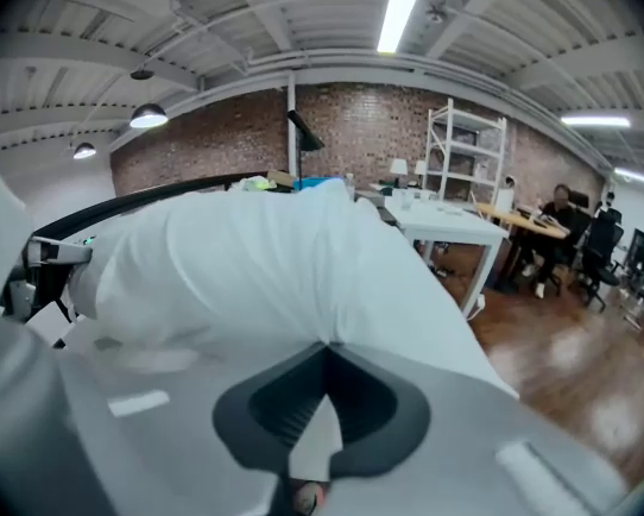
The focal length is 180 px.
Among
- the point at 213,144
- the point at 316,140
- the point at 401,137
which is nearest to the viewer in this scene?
the point at 316,140

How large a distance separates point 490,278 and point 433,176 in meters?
1.81

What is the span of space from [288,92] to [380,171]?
191.9 centimetres

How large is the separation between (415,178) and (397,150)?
21.26 inches

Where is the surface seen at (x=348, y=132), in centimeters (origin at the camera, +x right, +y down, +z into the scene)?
(40.3, -193.3, 240.4)

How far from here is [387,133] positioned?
2.32 meters

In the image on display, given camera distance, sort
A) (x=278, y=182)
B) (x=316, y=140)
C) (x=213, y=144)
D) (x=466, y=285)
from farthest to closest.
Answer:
1. (x=213, y=144)
2. (x=466, y=285)
3. (x=278, y=182)
4. (x=316, y=140)

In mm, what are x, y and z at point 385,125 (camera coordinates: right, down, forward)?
(960, -2027, 2267)

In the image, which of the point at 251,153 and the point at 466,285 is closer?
the point at 466,285

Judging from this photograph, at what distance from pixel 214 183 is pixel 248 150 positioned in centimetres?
195.3

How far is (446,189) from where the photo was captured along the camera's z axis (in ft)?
8.28

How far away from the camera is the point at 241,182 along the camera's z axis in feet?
2.82

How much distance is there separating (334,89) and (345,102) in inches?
10.91

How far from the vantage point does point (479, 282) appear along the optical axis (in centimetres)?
78.9

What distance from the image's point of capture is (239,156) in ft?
9.04

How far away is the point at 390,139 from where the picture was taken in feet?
7.72

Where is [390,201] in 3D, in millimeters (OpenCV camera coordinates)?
(433, -360, 1064)

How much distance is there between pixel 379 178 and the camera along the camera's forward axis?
264.5 centimetres

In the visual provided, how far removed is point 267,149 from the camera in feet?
8.74

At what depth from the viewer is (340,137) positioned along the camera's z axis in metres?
2.45

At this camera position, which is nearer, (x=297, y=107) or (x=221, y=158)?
(x=297, y=107)

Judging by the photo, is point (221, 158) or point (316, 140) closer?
point (316, 140)

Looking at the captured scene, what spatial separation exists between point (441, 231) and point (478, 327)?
3.316 feet
